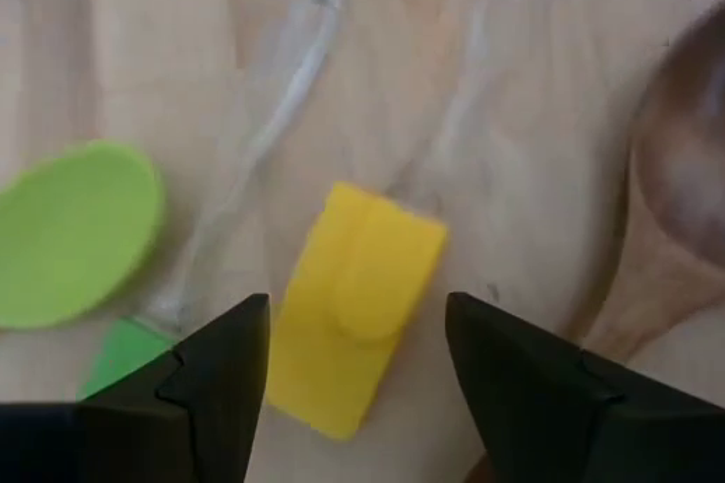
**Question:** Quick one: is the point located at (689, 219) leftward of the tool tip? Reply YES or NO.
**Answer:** NO

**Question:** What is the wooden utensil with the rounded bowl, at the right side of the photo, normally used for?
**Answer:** Stirring or serving food

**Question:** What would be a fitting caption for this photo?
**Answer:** A black gripper reaches toward a yellow spatula head among kitchen utensils on a wooden surface.

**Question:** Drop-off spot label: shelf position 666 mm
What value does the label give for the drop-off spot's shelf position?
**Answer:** 666 mm

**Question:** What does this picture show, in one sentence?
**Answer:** Seen from a gripper's camera, a yellow spatula-like utensil with a clear handle lies on a pale wooden surface, with green utensils to the left and a brown wooden spoon or ladle to the right.

